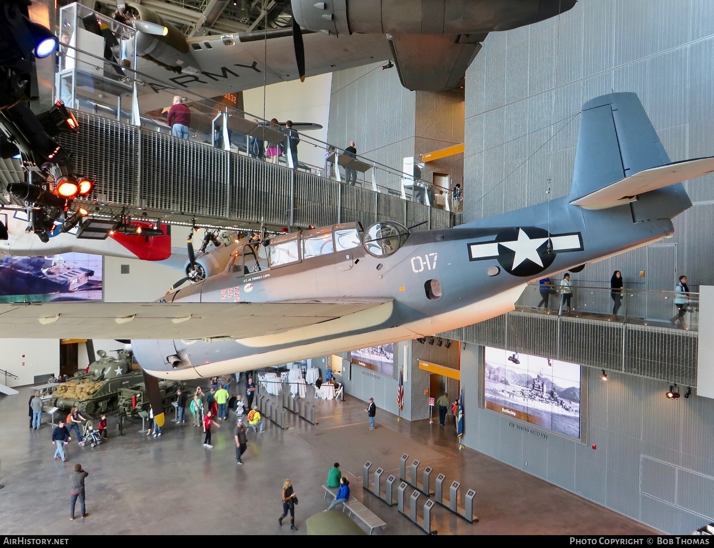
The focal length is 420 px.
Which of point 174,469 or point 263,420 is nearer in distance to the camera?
point 174,469

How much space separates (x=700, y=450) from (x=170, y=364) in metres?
9.98

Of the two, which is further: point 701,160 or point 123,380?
point 123,380

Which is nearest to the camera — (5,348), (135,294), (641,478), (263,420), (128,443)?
(641,478)

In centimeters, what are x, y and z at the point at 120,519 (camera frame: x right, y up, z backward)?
(-448, -465, -785)

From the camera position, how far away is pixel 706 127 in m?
8.50

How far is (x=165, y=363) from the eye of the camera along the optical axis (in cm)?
739

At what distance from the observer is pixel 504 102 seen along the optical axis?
1249 cm

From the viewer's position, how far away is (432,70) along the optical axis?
5949 millimetres

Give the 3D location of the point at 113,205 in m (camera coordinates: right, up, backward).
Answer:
(-3.54, 0.99, -6.04)

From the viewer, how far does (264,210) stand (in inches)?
324

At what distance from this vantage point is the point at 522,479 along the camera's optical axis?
412 inches

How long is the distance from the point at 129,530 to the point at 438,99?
57.2ft

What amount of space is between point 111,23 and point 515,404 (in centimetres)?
1193

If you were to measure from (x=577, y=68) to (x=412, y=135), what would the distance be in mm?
7349

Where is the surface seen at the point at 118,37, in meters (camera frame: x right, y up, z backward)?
(-3.76, 3.73, -6.52)

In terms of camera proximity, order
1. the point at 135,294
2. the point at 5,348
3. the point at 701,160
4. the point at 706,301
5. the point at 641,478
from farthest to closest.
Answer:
the point at 135,294, the point at 5,348, the point at 641,478, the point at 706,301, the point at 701,160

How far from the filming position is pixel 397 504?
877 cm

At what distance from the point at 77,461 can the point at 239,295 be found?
25.6 ft

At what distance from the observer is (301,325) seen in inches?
215

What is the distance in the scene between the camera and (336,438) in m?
12.7

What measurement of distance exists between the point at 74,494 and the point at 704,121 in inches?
568

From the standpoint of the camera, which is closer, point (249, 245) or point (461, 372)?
point (249, 245)
